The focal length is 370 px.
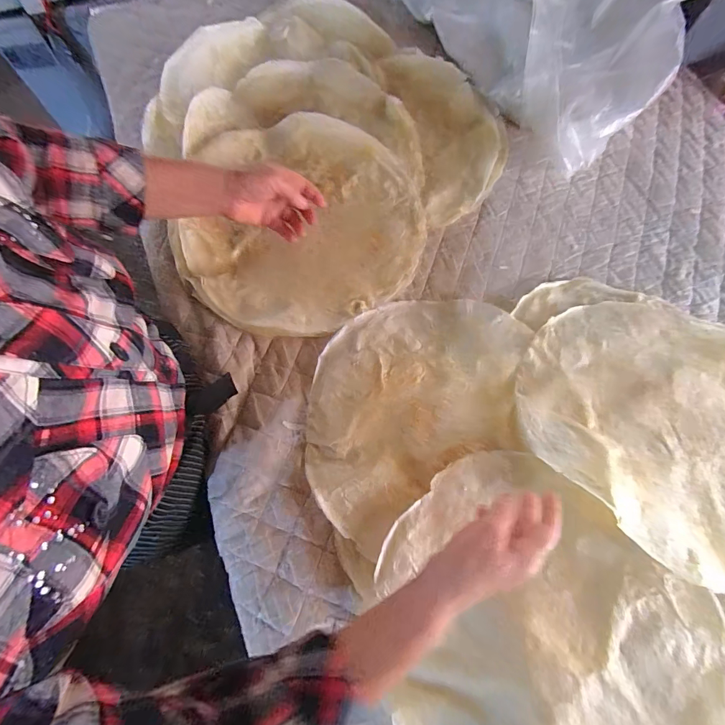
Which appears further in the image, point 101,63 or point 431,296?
point 101,63

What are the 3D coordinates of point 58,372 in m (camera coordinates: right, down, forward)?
(-0.164, 0.005, 0.199)

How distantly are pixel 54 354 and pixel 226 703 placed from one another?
0.907 feet

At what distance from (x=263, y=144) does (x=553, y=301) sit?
1.729 ft

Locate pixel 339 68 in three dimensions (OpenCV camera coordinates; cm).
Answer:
(-4.1, -51.9, 65.0)

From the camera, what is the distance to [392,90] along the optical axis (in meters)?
0.648

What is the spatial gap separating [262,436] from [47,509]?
28.7 centimetres

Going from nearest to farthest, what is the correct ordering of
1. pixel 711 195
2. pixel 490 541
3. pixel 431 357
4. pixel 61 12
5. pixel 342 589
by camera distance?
pixel 490 541, pixel 342 589, pixel 431 357, pixel 711 195, pixel 61 12

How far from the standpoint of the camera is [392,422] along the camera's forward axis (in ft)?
1.587

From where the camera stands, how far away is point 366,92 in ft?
2.135

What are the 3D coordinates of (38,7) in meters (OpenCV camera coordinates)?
(-0.680, -0.745, 0.775)

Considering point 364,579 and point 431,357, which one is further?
point 431,357

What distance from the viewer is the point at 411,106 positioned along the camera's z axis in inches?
24.98

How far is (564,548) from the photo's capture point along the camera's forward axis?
0.412 meters

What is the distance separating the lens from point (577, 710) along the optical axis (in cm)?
35.5

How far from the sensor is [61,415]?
0.197 m

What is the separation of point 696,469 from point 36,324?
65.9 centimetres

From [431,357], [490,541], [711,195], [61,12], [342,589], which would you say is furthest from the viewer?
[61,12]

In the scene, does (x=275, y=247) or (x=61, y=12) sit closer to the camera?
(x=275, y=247)

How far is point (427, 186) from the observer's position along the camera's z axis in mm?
623

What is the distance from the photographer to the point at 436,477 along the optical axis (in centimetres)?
45.1

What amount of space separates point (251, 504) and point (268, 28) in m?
0.820

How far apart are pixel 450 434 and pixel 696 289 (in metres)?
0.462
